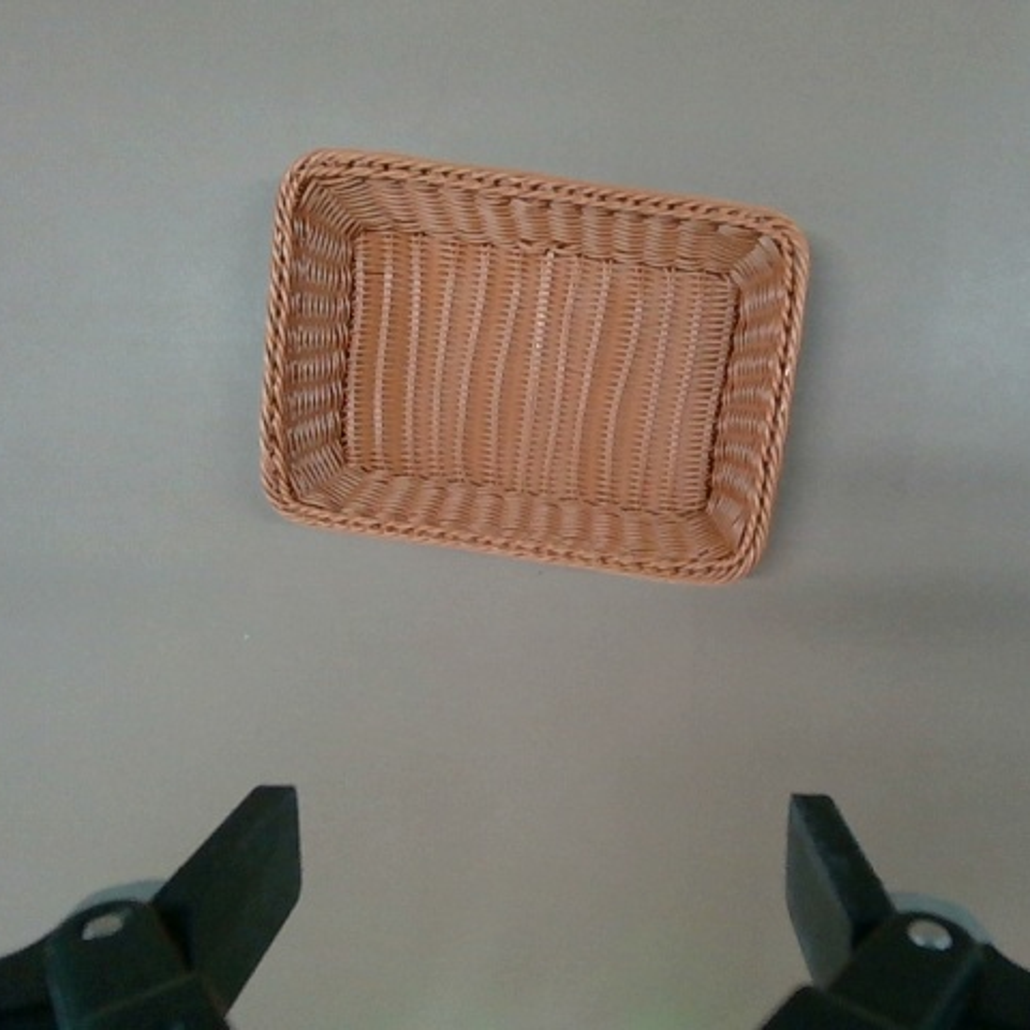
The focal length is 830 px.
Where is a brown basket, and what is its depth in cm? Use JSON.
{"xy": [537, 363], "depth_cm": 60.0}
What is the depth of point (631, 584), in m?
0.626
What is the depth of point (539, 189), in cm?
52.9
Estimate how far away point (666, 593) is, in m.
0.625
